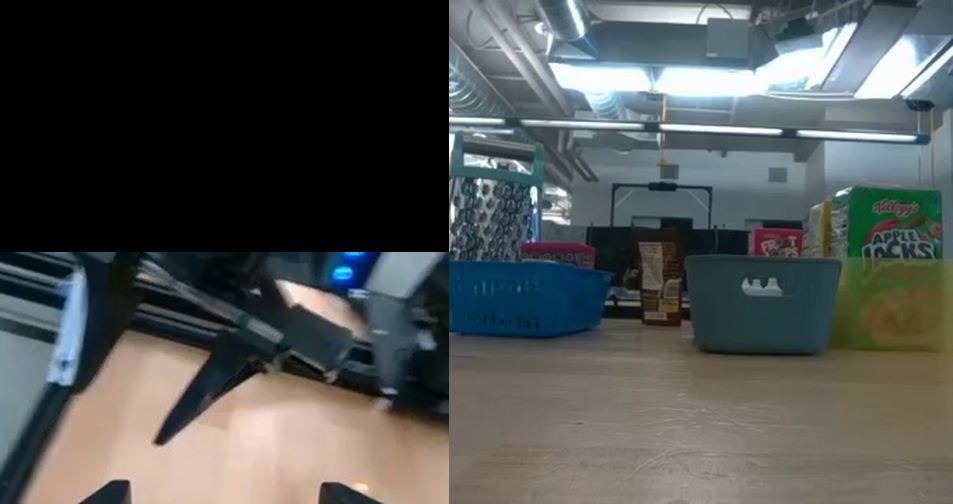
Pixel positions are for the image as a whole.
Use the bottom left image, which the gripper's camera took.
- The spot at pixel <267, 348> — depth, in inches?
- approximately 9.9 in
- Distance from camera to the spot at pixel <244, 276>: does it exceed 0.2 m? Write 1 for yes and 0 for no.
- 1
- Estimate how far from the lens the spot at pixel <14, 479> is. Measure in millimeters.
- approximately 375 mm
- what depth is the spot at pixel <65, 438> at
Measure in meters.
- approximately 0.419 m
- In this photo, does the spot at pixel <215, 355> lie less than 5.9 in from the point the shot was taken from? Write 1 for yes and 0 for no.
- 0
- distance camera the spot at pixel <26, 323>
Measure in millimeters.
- approximately 1760 mm
